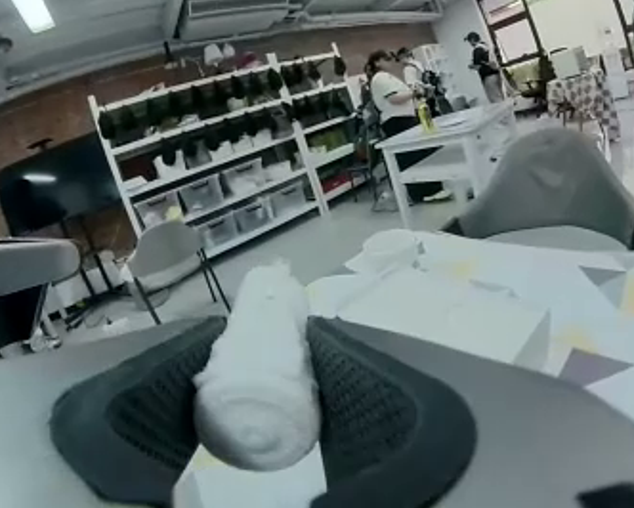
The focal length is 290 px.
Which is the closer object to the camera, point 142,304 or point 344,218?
point 142,304

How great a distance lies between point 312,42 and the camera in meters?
3.554

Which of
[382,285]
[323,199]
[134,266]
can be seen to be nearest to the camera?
[382,285]

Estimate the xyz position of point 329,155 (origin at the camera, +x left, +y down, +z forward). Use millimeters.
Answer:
(-176, -1192, 3416)

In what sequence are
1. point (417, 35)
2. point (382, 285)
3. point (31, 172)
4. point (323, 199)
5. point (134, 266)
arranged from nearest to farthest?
1. point (382, 285)
2. point (134, 266)
3. point (31, 172)
4. point (323, 199)
5. point (417, 35)

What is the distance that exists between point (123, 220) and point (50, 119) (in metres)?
1.455

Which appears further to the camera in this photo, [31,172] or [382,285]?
[31,172]

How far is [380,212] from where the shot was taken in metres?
2.922

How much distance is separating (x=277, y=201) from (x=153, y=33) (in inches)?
103.23

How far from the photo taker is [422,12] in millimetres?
3988

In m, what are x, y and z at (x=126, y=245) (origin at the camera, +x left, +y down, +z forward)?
(1.998, -0.005, 2.691)

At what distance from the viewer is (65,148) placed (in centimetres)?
195.9

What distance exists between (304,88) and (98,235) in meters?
2.909

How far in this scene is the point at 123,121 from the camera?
6.816 ft

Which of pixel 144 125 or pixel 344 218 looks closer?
pixel 144 125

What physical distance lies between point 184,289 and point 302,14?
12.506 feet

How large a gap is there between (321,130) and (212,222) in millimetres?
1778

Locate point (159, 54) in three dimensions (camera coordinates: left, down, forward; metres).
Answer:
(1.834, -2.298, 2.513)

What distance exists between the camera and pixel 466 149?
125.5 centimetres

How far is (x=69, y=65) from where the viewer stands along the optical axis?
1.947m

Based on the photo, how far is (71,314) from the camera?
2.495 metres

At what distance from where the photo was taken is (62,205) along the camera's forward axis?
2.080 m

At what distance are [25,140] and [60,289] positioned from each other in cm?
170.7
